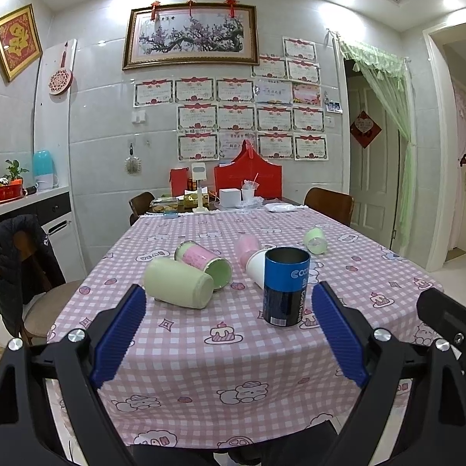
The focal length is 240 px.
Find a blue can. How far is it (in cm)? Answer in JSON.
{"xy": [284, 286], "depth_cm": 30.8}
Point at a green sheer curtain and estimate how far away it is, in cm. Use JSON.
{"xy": [396, 117], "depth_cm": 164.1}
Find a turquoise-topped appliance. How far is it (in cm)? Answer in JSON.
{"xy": [43, 168], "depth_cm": 127.3}
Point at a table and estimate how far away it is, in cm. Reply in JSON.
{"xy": [226, 369], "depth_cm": 28.2}
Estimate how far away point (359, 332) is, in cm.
7.5
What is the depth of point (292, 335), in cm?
31.2
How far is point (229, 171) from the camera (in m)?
1.410
